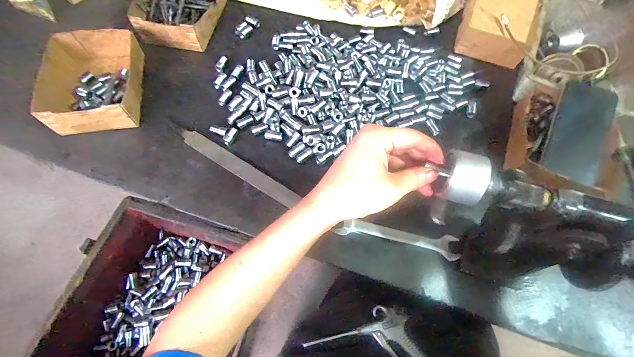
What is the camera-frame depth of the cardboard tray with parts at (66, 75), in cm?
45.4
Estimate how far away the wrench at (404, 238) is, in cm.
39.3
